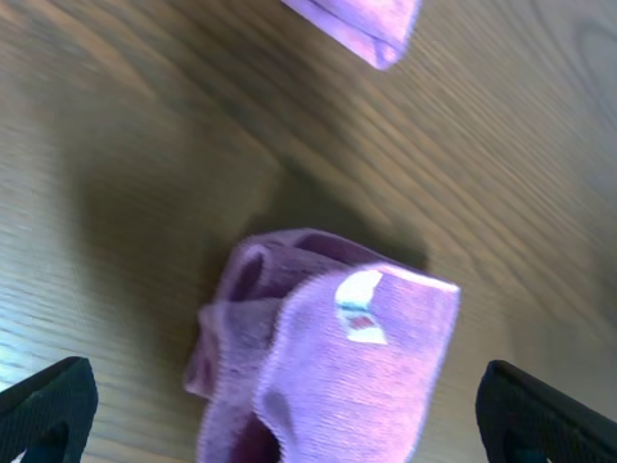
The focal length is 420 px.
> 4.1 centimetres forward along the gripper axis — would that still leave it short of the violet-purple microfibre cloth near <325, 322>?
yes
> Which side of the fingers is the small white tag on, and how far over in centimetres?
3.3 centimetres to the right
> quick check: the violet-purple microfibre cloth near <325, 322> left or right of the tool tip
right
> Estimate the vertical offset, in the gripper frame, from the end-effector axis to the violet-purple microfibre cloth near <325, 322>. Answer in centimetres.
4.3 centimetres down
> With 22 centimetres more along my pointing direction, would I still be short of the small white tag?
no
